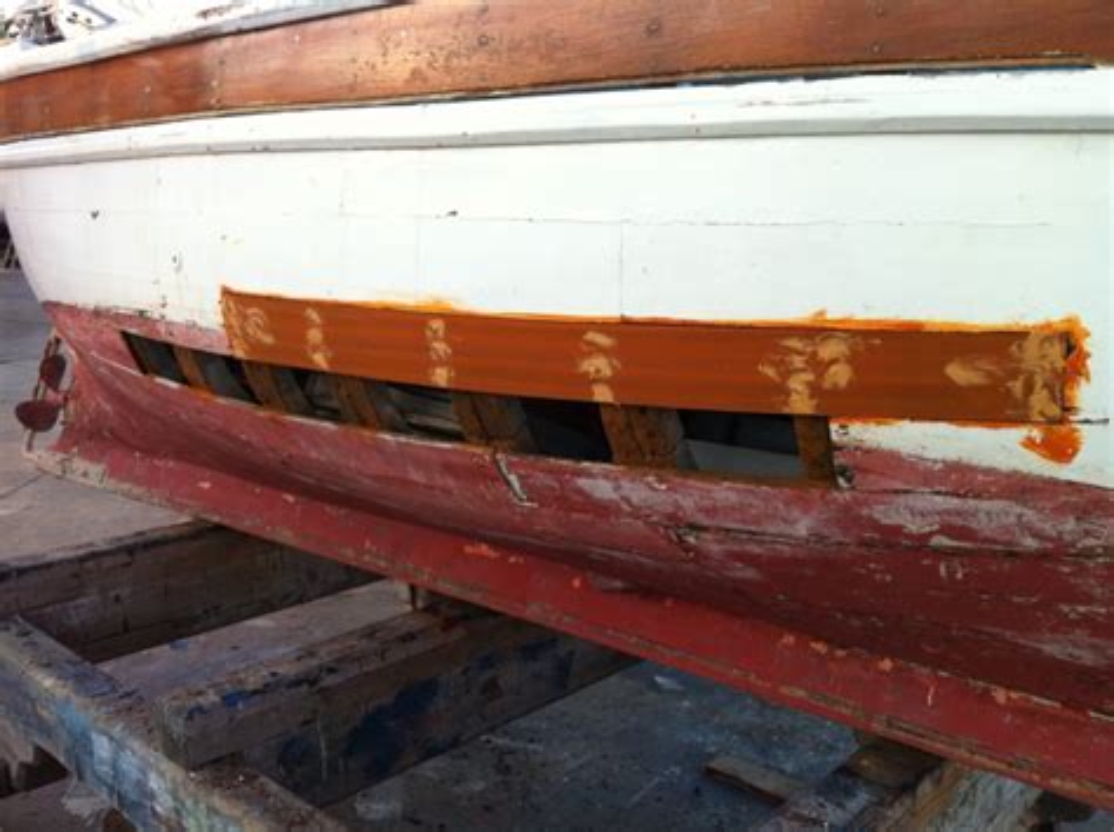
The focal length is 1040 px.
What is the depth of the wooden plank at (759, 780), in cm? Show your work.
Opposite edges: (710, 759), (795, 796)
Physical span: about 22.7 cm
Span in the image = sqrt((795 - 710)^2 + (796 - 759)^2) = 93 px
Depth = focal length * physical span / span in the image = 1040 * 22.7 / 93 = 253.8 cm
